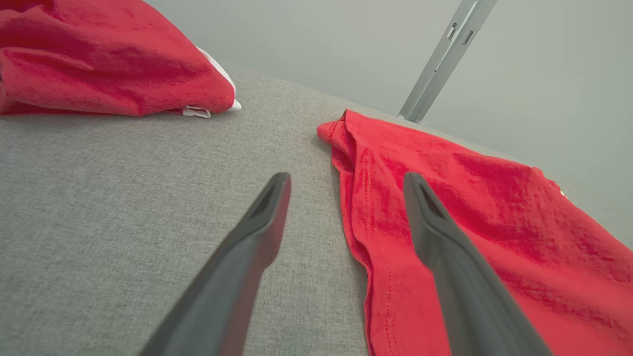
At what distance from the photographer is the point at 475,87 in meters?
0.71

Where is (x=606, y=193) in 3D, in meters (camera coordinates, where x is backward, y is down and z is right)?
(-0.921, 0.057, 1.049)

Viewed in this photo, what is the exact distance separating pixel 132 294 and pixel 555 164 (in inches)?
44.35

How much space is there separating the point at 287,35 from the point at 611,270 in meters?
0.67

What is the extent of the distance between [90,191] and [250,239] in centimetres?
15.9

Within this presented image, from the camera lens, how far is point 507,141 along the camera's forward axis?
814 mm

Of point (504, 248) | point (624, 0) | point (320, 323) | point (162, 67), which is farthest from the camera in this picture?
point (624, 0)

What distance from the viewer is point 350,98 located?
2.418 feet

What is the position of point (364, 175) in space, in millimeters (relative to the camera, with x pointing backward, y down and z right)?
(-236, -2, 40)

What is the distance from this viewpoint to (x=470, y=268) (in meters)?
0.07

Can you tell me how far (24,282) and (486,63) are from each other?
0.85m

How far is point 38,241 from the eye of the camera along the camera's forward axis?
0.500ft

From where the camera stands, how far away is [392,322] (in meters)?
0.17

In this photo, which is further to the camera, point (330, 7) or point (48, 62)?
point (330, 7)

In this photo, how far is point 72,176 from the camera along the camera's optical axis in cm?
18.3

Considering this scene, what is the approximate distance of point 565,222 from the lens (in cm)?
23.8

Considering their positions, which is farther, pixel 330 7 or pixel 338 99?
pixel 330 7

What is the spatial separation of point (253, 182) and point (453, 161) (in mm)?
192

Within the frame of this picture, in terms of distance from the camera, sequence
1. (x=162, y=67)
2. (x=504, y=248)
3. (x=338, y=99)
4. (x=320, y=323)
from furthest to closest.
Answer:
(x=338, y=99), (x=504, y=248), (x=162, y=67), (x=320, y=323)

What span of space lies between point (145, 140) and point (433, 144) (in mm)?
268

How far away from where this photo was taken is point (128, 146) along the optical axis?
21.4cm

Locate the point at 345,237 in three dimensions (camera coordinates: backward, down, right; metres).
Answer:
(-0.211, 0.044, 0.022)

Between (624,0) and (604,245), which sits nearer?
(604,245)
